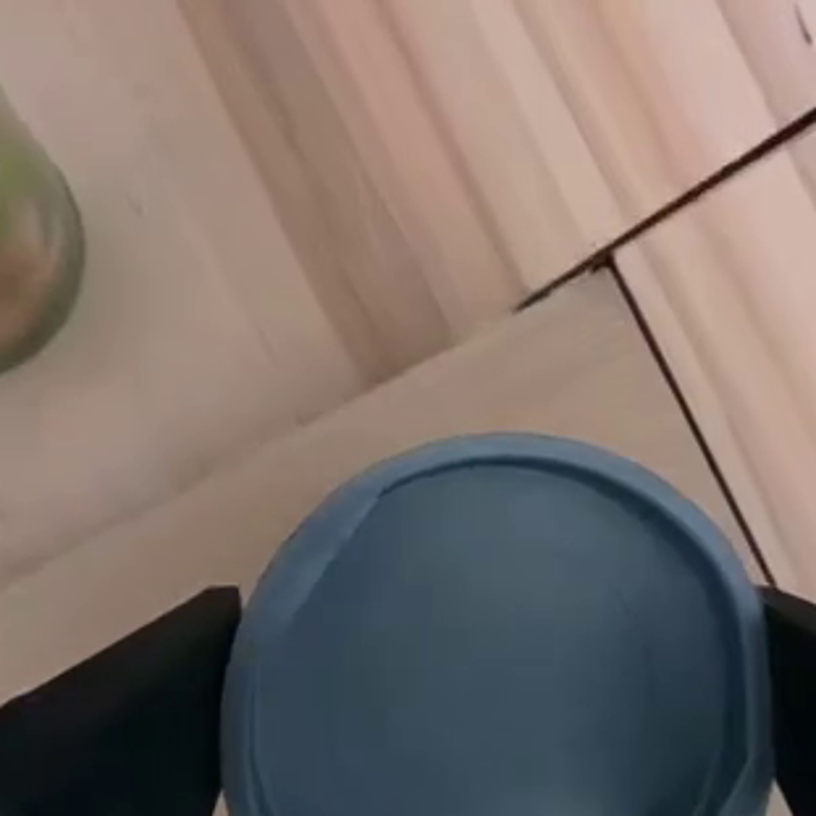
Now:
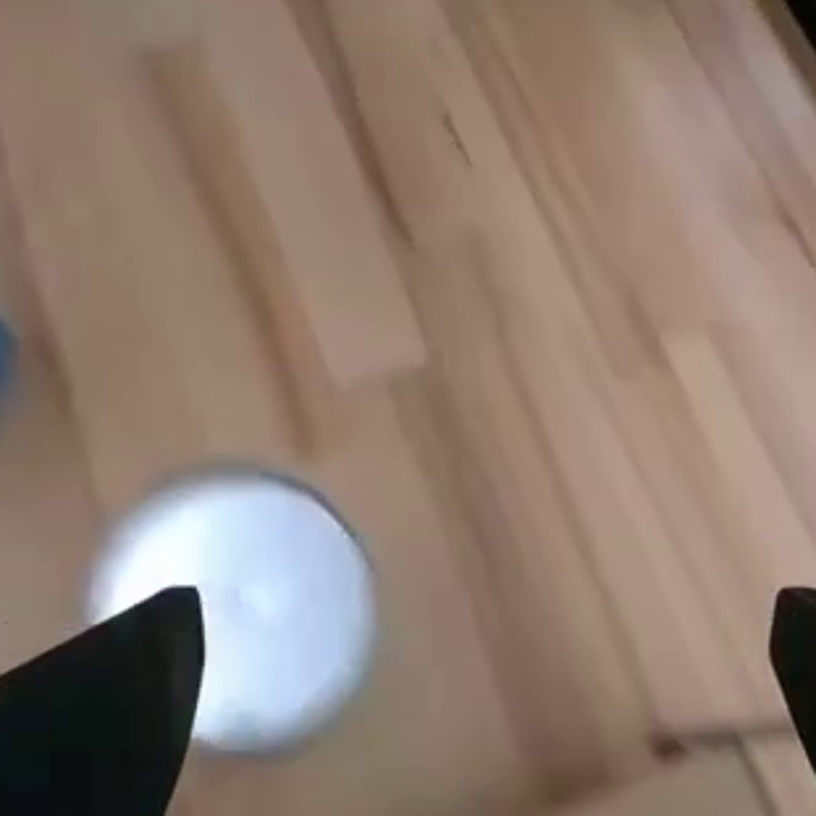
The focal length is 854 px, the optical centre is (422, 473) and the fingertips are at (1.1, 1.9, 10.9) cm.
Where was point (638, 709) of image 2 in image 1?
[500, 282]
